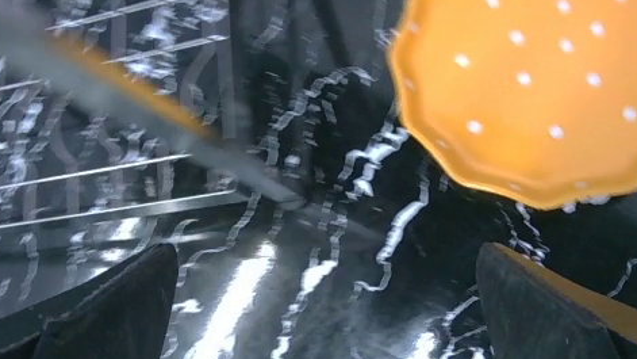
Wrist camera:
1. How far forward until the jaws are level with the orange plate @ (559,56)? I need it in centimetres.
20.0
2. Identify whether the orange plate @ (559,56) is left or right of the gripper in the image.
right
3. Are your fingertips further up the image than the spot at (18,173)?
no
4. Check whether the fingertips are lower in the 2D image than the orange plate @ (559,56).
yes
